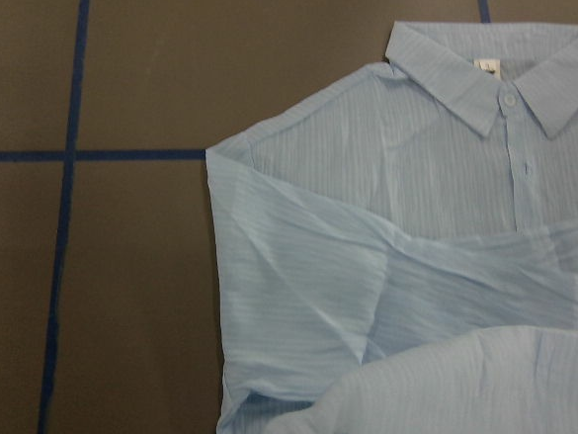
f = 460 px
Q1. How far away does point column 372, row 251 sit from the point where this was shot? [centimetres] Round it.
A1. That's 39 cm.

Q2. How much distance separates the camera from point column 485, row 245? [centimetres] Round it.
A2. 40 cm.

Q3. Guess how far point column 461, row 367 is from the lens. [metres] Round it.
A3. Maybe 0.30 m.

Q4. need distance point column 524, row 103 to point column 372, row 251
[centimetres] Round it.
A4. I'd say 21 cm.

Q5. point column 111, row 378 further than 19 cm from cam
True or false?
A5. True.

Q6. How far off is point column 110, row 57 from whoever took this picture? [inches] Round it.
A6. About 17 in from the camera.

